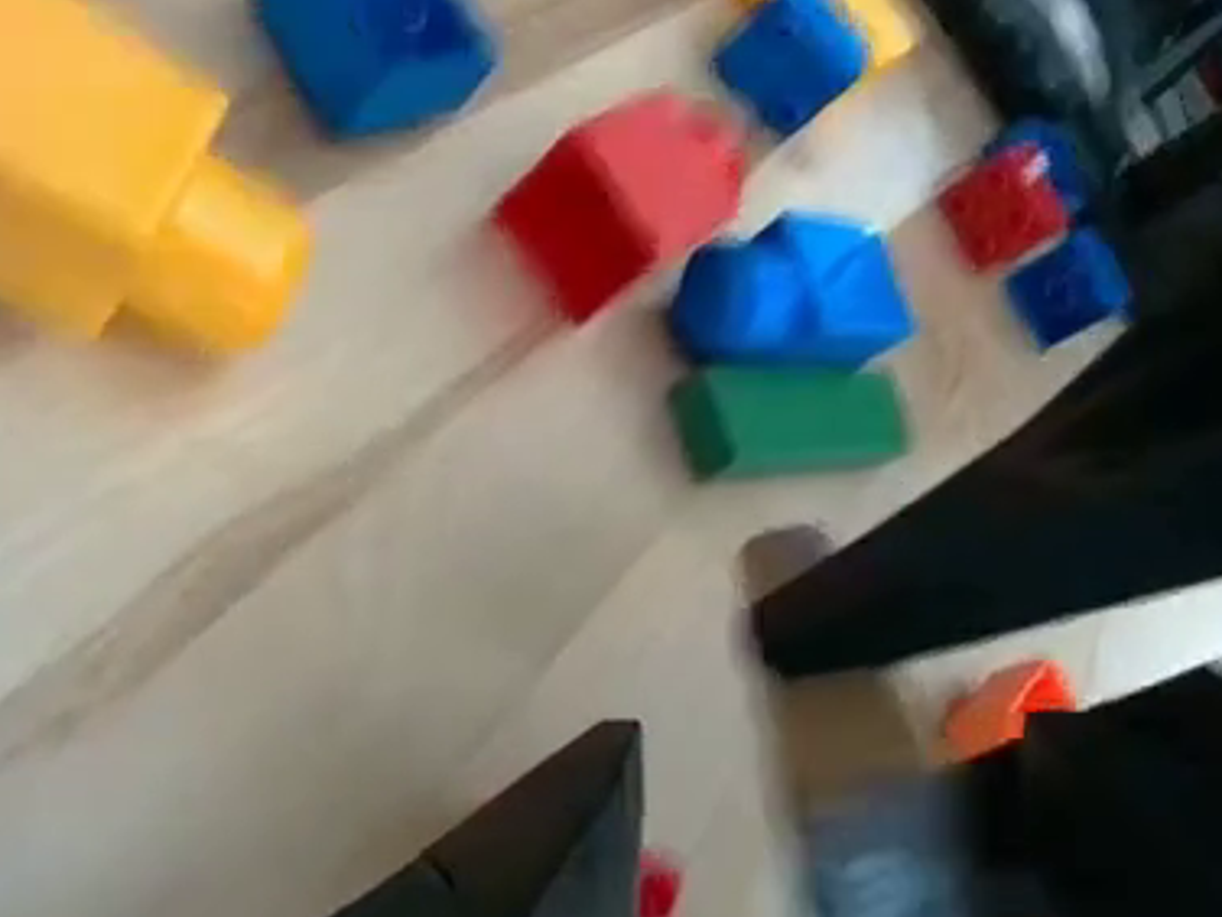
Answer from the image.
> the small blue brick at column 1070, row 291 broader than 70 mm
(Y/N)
N
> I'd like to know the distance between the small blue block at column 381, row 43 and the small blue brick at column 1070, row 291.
269 mm
